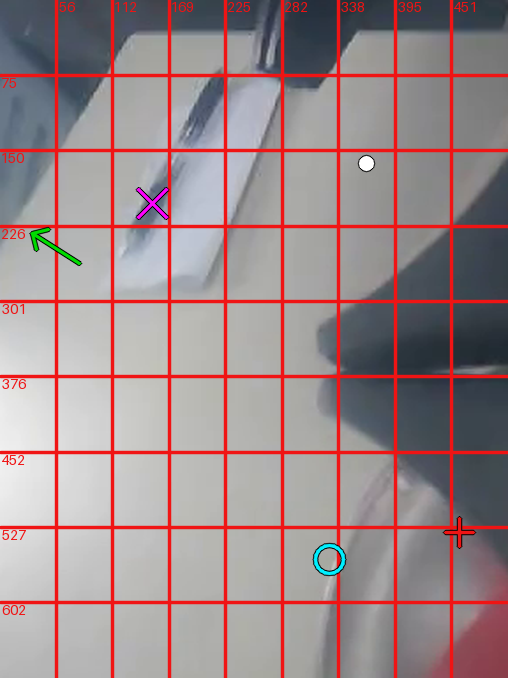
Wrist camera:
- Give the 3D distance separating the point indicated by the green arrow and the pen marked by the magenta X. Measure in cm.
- 14.2 cm
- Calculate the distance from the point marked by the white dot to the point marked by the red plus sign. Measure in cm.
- 21.3 cm
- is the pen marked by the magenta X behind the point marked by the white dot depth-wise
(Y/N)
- Y
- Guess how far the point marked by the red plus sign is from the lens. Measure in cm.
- 36.3 cm
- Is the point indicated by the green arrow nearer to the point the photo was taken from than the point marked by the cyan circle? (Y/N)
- N
